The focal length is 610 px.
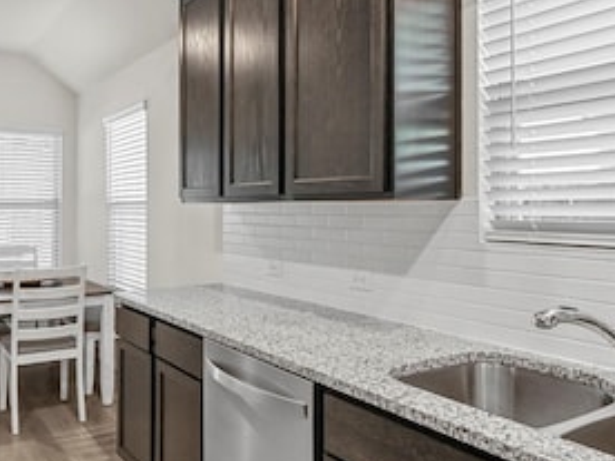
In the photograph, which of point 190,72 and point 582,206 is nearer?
point 582,206

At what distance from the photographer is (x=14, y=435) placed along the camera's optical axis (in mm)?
3434

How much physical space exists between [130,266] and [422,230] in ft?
10.6

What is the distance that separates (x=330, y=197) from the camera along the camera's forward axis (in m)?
2.12

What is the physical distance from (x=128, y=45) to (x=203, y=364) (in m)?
3.02

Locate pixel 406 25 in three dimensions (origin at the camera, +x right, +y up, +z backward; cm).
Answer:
(29, 64, -192)

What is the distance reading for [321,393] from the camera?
5.46ft

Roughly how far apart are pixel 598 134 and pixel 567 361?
2.11 ft

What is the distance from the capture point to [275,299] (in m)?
2.88

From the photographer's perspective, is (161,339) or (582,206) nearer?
(582,206)

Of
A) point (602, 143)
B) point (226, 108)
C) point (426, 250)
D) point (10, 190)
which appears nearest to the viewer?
point (602, 143)

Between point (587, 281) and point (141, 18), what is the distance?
3.23 meters

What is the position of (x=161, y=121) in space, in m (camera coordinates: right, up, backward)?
(-1.06, 0.78, -4.25)

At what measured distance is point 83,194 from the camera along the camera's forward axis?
582 centimetres

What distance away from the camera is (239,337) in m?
2.01

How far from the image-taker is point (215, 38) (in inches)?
109

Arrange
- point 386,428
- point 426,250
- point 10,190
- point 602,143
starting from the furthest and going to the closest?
point 10,190 → point 426,250 → point 602,143 → point 386,428

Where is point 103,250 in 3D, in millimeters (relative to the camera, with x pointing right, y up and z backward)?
(-1855, -179, -5323)

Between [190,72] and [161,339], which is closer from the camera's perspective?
[161,339]

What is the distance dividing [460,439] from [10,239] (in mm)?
5394

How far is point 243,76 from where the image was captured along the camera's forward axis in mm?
2563

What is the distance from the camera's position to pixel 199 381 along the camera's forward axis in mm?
2236

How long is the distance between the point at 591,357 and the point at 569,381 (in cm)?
10
